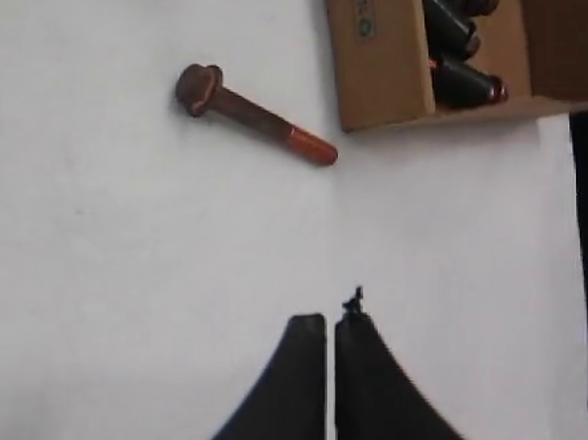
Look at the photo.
Tell me if point [117, 368] is beyond 34cm from the camera.
1: Yes 2: No
Answer: 2
Depth estimate for point [43, 181], please.
1: 39.5cm 2: 72.1cm 3: 131.4cm 4: 21.7cm
Answer: 4
Distance between point [117, 368] and point [297, 169] please
1: 10.6cm 2: 7.2cm
Answer: 1
What's the camera's distance to point [260, 431]?
1: 4.9cm 2: 8.5cm
Answer: 2
Which one is more distant from the lens: point [297, 169] or point [12, 137]?
1: point [12, 137] 2: point [297, 169]
Answer: 2
distance from camera to point [374, 230]?
1: 30.5cm 2: 243.3cm 3: 121.7cm 4: 60.9cm
Answer: 1
